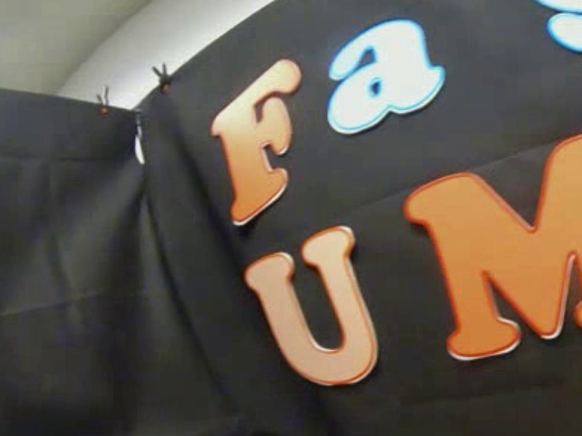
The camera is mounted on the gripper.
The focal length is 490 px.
quick q: the spot at (249, 124) farther from cam than the spot at (578, 301)? (yes/no)
Answer:
yes
Depth reading at the spot at (538, 323)?
Answer:
57.3 cm
depth check: the spot at (561, 258) vs the spot at (483, 46), which is farther
Answer:
the spot at (483, 46)
From where this photo was taken, how far away is the spot at (456, 351)?
Answer:
66.2 cm
Camera distance of the spot at (207, 40)?
Answer:
114.7 cm
